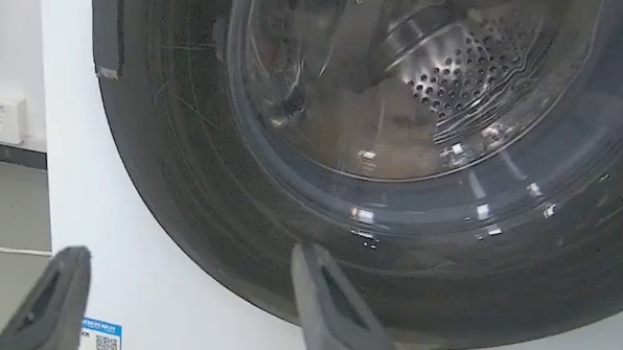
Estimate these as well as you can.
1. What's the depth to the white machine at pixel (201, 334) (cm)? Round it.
Approximately 54 cm.
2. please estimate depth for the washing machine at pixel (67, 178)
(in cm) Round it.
46 cm from the camera.
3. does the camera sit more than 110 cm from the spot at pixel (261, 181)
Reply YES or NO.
NO.
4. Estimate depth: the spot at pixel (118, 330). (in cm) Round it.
The depth is 54 cm.
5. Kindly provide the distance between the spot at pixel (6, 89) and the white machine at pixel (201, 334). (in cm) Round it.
approx 79 cm
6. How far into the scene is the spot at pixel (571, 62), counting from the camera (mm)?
449 mm or so.
